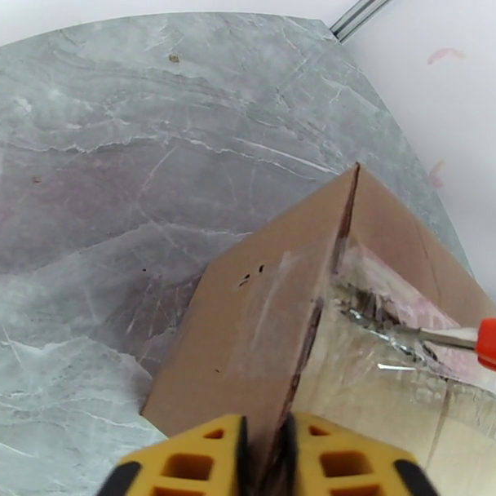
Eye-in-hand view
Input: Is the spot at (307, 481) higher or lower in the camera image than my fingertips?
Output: Lower.
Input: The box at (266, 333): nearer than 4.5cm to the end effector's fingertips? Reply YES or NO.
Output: YES.
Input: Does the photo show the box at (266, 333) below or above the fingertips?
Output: Above.
